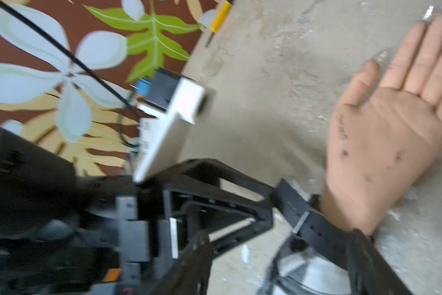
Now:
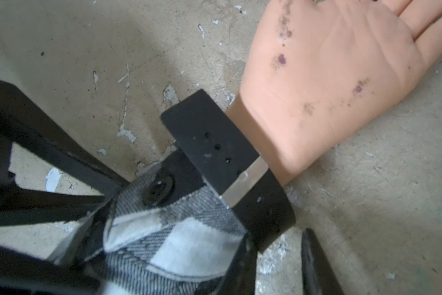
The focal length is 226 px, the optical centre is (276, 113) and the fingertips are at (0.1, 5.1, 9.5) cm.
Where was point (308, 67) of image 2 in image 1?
[362, 153]
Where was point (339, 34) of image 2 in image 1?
[378, 125]
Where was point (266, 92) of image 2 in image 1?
[341, 174]
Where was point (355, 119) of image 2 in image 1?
[403, 178]
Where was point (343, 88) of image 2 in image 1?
[388, 160]
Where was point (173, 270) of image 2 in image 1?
[315, 288]
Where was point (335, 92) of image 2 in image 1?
[382, 164]
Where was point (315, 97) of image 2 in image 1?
[370, 170]
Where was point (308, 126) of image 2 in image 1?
[371, 189]
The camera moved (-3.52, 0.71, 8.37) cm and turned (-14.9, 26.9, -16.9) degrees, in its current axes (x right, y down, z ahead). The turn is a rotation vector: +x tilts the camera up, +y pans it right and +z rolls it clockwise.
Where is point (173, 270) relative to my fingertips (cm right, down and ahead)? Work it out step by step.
Match in image 1: (315, 288)
Lens distortion: small, but non-square pixels can throw off triangulation
Depth by eye ≈ 8.1 cm
Right of the camera ≈ -3.7 cm
Down from the camera ≈ 5.2 cm
Offset = (right, down, depth) - fingertips = (-3.7, 5.2, 8.1) - (0.1, 5.1, 9.5) = (-3.8, 0.1, -1.4) cm
Between the fingers? maybe
